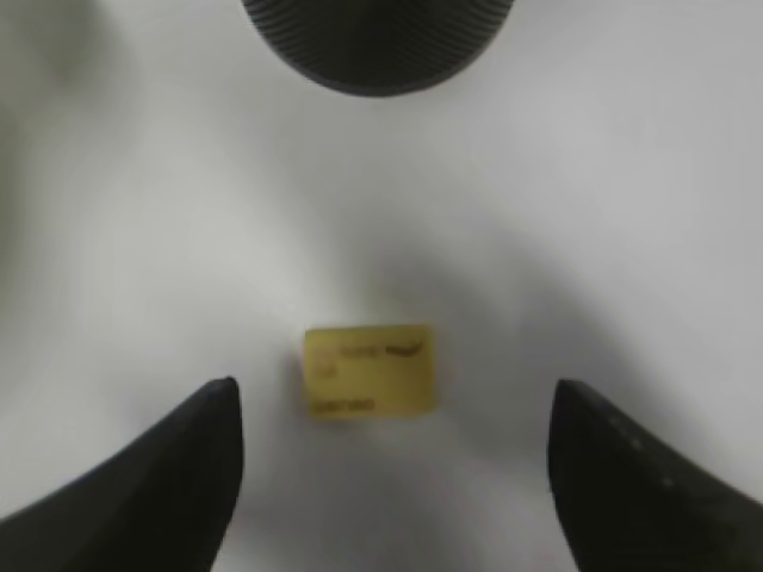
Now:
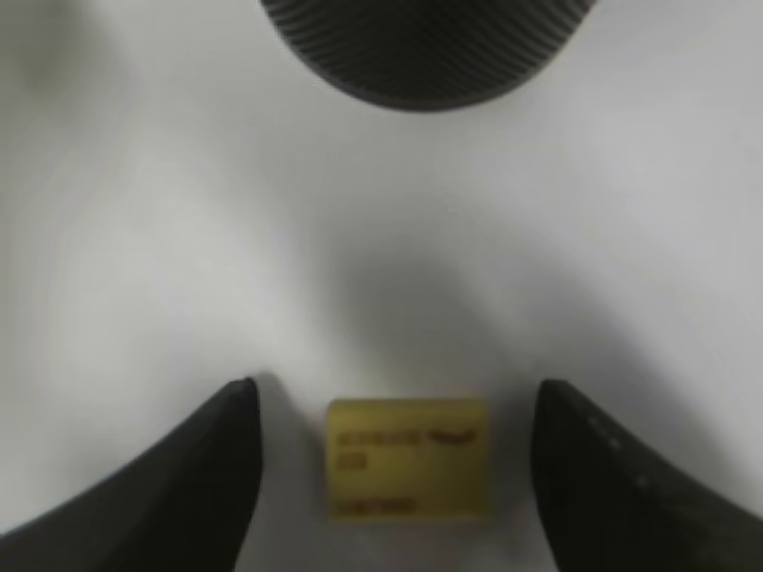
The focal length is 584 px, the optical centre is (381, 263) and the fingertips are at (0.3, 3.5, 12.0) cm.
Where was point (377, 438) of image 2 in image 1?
[343, 353]
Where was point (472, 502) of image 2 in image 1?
[419, 397]
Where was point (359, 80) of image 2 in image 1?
[326, 70]
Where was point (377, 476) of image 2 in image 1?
[344, 381]
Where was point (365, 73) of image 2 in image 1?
[329, 65]
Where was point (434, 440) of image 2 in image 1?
[388, 353]
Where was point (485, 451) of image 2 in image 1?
[431, 361]
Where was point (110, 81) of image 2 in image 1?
[123, 72]
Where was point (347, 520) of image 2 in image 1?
[322, 416]
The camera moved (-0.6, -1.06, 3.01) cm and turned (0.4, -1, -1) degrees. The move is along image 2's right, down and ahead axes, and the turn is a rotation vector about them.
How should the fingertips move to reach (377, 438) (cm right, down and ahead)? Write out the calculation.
Match in image 1: (343, 353)
Lens distortion: small
Corrected for the turn = (343, 353) rotated by (-0.4, 1, 1) degrees = (352, 356)
Parallax in y = 356 − 438 = -82 px
Pixels from centre = 356 − 263 = 93 px
Depth = (focal length × move down − pixels from centre × move ahead) / parallax = (584 × (-1.06) − 93 × 3.01) / (-82) = (-619.04 − 279.93) / (-82) = -898.97 / (-82) = 11.0 cm
Right of the camera = (x − centre x) × depth / focal length = (377 − 381) × 11.0 / 584 = -0.1 cm
Down from the camera = (y − centre y) × depth / focal length = (438 − 263) × 11.0 / 584 = 3.3 cm
Offset = (right, down, depth) − fingertips = (-0.1, 3.3, 11.0) − (0.3, 3.5, 12.0) = (-0.4, -0.2, -1.0) cm
Between the fingers? yes
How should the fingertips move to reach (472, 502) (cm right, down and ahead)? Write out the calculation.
Match in image 1: (419, 397)
Lens distortion: small
Corrected for the turn = (419, 397) rotated by (-0.4, 1, 1) degrees = (427, 402)
Parallax in y = 402 − 502 = -100 px
Pixels from centre = 402 − 263 = 139 px
Depth = (focal length × move down − pixels from centre × move ahead) / parallax = (584 × (-1.06) − 139 × 3.01) / (-100) = (-619.04 − 418.39) / (-100) = -1037.43 / (-100) = 10.4 cm
Right of the camera = (x − centre x) × depth / focal length = (472 − 381) × 10.4 / 584 = 1.6 cm
Down from the camera = (y − centre y) × depth / focal length = (502 − 263) × 10.4 / 584 = 4.3 cm
Offset = (right, down, depth) − fingertips = (1.6, 4.3, 10.4) − (0.3, 3.5, 12.0) = (1.3, 0.8, -1.6) cm
Between the fingers? yes
